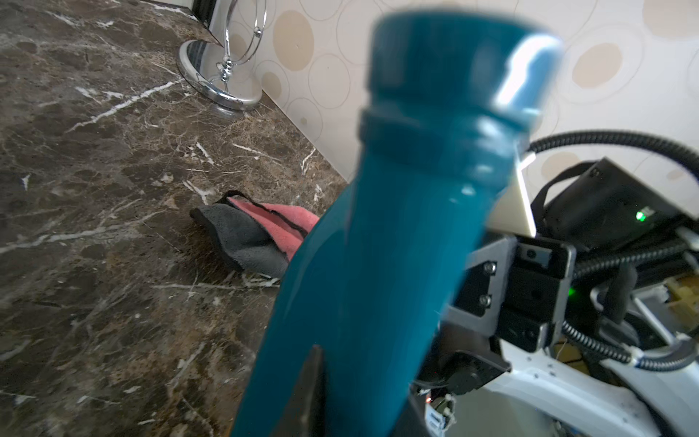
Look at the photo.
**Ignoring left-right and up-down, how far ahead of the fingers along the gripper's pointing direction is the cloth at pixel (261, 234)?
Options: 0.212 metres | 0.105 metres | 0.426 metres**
0.212 metres

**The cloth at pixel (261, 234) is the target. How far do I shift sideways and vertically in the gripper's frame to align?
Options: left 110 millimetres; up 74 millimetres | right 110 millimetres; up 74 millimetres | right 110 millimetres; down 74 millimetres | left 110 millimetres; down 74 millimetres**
left 110 millimetres; down 74 millimetres

